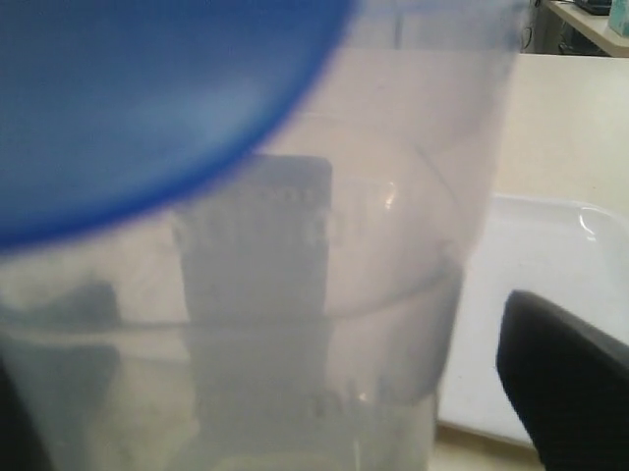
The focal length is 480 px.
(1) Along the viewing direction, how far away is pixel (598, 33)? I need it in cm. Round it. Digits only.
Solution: 94
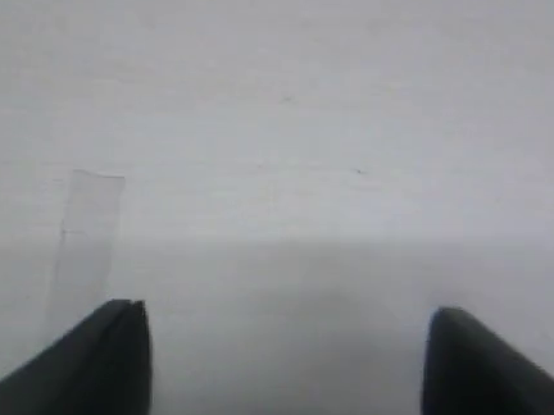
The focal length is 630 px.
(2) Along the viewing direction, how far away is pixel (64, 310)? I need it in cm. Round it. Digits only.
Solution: 24
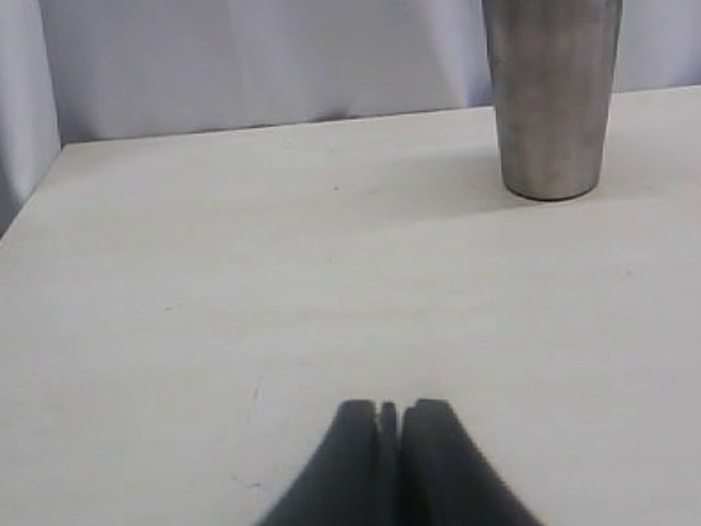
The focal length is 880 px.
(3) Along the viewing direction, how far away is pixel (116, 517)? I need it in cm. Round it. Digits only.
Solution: 38
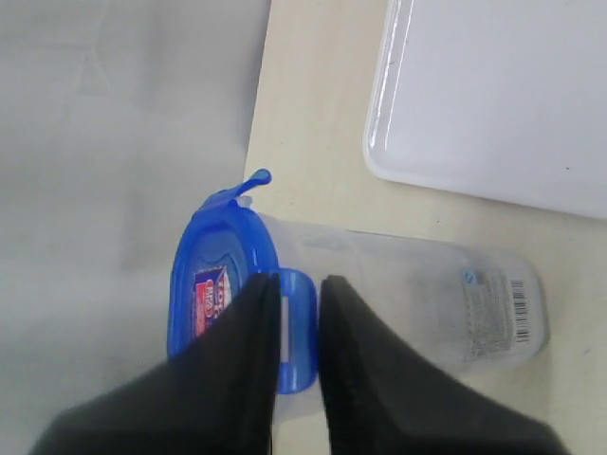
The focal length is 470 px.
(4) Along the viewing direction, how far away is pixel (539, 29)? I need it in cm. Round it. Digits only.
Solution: 25
